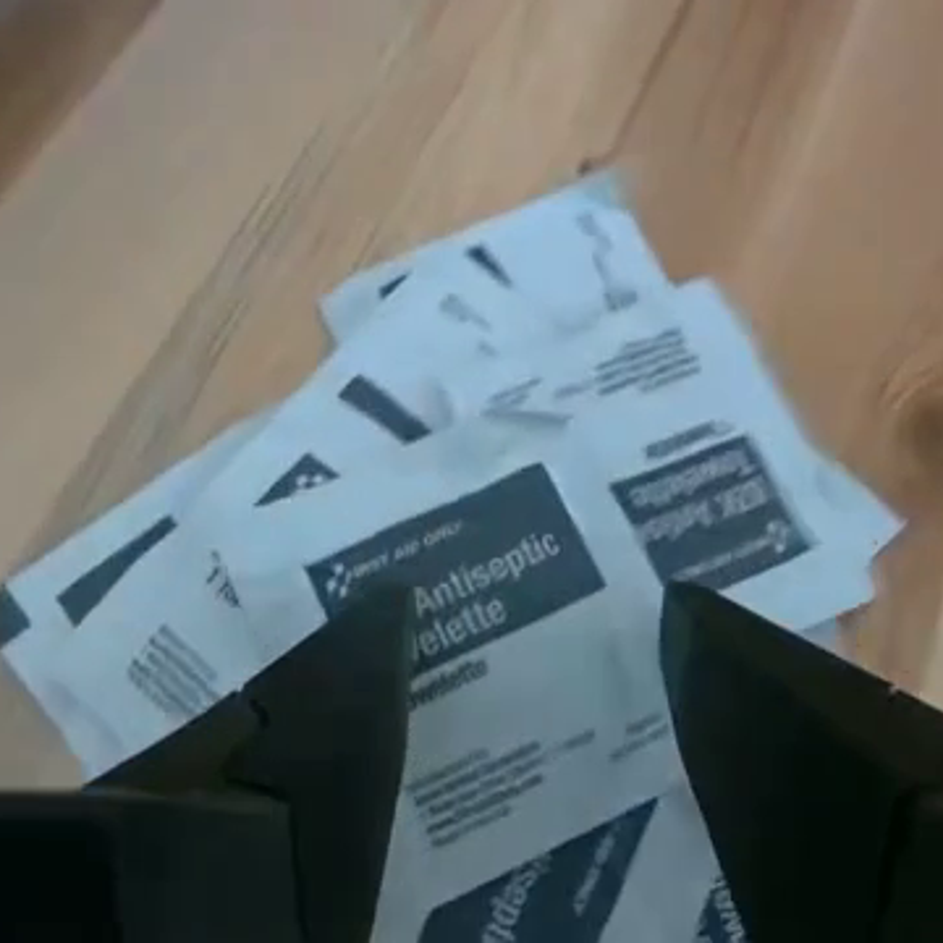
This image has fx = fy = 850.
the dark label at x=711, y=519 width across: 23 millimetres
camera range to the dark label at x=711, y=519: 131 millimetres
